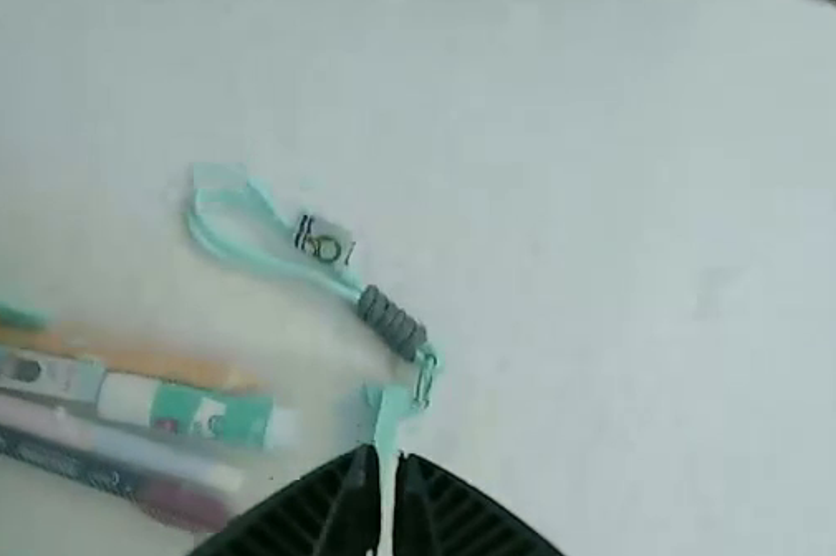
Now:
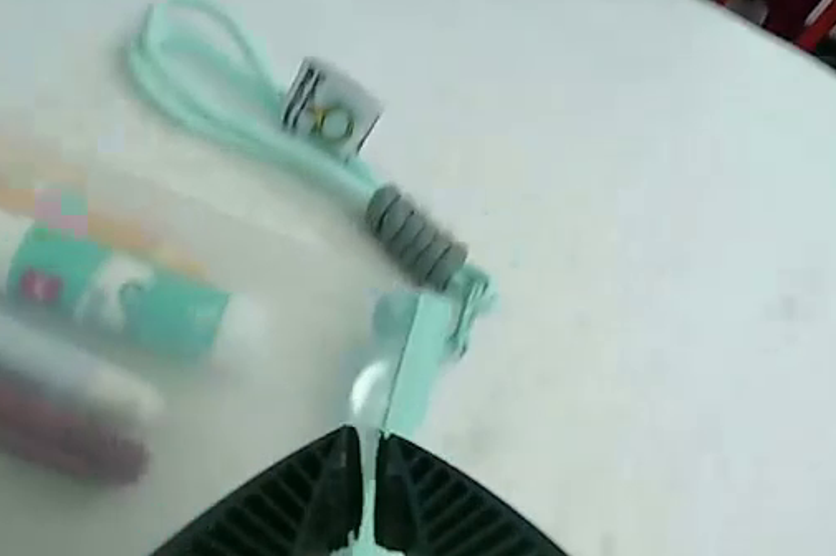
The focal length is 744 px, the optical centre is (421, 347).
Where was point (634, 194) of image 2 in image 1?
[564, 191]
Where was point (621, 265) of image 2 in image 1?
[549, 262]
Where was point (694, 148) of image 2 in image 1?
[624, 124]
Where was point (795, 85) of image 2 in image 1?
[739, 15]
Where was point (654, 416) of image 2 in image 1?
[571, 381]
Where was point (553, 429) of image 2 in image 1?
[491, 408]
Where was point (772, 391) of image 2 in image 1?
[675, 339]
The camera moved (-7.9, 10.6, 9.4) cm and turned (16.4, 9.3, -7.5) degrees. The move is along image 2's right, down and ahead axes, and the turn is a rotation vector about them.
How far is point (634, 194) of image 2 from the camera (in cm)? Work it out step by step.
Same point in image 1: (564, 191)
Lens distortion: small
With the camera's turn undone = (564, 191) rotated by (-16.4, -9.3, 7.5) degrees = (444, 419)
Disparity in y = 419 - 194 = 225 px
Pixels from centre = 419 - 347 = 72 px
Depth = (focal length × move down - pixels from centre × move ahead) / disparity = (744 × 10.6 - 72 × 9.4) / 225 = (7886.4 - 676.8) / 225 = 7209.6 / 225 = 32.0 cm
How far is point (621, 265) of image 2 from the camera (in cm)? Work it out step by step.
Same point in image 1: (549, 262)
Lens distortion: small
With the camera's turn undone = (549, 262) rotated by (-16.4, -9.3, 7.5) degrees = (423, 486)
Disparity in y = 486 - 265 = 221 px
Pixels from centre = 486 - 347 = 139 px
Depth = (focal length × move down - pixels from centre × move ahead) / disparity = (744 × 10.6 - 139 × 9.4) / 221 = (7886.4 - 1306.6) / 221 = 6579.8 / 221 = 29.8 cm
